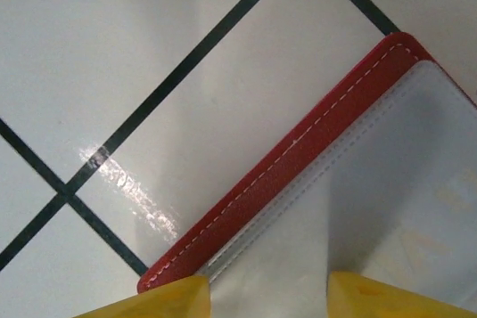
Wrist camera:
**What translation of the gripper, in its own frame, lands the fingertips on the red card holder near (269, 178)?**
Right: 0 millimetres, up: 26 millimetres and forward: 16 millimetres.

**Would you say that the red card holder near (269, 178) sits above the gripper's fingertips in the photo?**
Yes.

